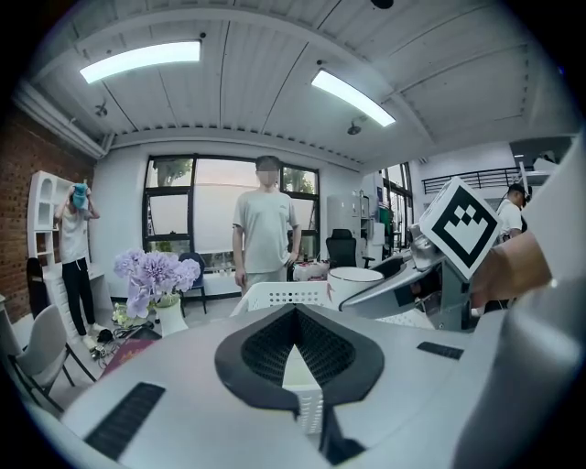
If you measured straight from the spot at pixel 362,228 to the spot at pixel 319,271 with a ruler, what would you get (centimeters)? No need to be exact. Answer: About 137 centimeters apart.
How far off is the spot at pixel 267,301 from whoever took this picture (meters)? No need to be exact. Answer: 0.32 meters or so.
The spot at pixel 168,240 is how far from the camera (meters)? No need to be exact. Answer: The camera is 1.96 meters from the spot at pixel 168,240.
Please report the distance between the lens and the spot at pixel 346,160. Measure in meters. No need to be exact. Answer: Looks like 2.95 meters.
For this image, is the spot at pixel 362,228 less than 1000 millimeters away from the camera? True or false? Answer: False
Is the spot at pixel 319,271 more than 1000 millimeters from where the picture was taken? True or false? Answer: True
